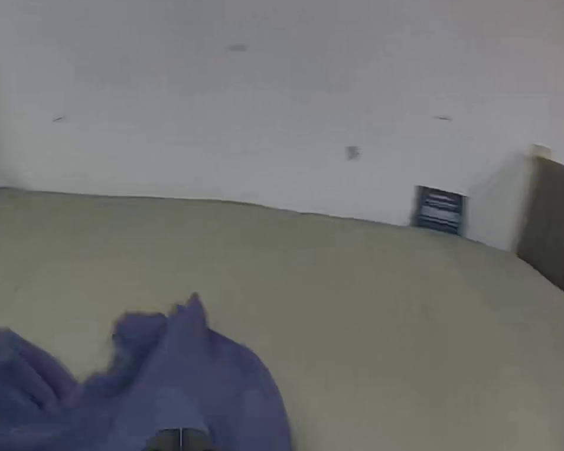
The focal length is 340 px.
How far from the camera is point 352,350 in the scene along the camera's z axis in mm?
415

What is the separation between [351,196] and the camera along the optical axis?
3.408 ft

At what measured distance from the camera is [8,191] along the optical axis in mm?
913

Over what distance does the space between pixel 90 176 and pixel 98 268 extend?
692mm

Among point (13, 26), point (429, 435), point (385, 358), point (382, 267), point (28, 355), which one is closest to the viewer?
point (28, 355)

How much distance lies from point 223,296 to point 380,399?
0.874 feet

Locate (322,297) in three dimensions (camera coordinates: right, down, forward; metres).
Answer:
(0.067, 0.111, 0.528)

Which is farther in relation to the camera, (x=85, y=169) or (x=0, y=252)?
(x=85, y=169)

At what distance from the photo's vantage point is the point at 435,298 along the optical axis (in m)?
0.580

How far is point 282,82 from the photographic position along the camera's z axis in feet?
3.085

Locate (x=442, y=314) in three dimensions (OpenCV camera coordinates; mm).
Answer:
(278, 135, 527)

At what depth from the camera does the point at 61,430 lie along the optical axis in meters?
0.205

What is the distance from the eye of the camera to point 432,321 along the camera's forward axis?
505 millimetres

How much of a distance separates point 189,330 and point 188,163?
2.483ft

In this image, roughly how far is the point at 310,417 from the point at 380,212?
0.825m

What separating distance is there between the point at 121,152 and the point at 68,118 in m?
0.242

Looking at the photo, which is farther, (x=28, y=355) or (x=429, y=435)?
(x=429, y=435)

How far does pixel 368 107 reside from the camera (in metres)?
0.953

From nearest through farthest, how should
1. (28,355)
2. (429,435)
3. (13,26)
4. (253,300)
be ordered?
(28,355)
(429,435)
(253,300)
(13,26)

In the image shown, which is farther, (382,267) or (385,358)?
(382,267)

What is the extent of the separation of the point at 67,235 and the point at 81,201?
11.13 inches

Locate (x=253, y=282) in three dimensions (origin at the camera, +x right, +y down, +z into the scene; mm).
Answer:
(-45, 92, 541)

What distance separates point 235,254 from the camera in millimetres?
633
